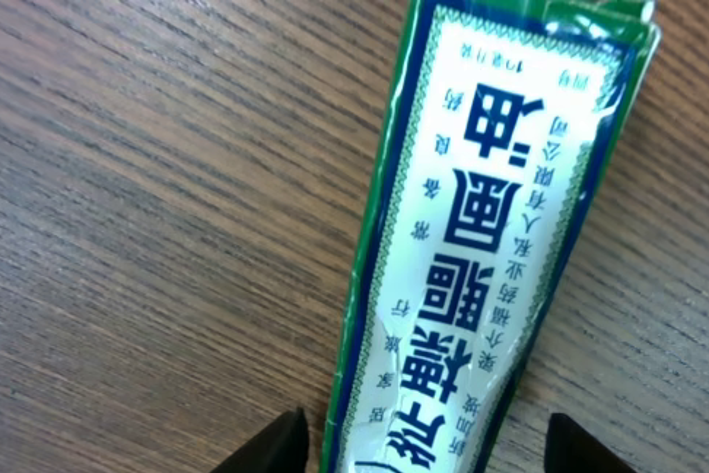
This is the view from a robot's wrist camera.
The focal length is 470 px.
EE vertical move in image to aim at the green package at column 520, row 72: Up
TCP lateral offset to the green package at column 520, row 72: Right 1.2 centimetres
